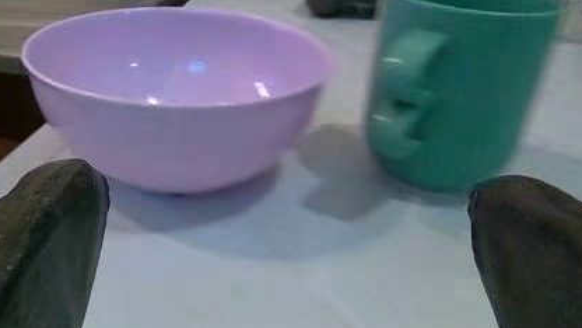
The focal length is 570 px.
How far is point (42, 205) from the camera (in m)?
0.08
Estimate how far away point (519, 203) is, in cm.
8.6
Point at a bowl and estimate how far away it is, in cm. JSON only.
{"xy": [175, 90], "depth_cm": 31.9}
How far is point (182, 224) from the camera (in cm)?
24.8
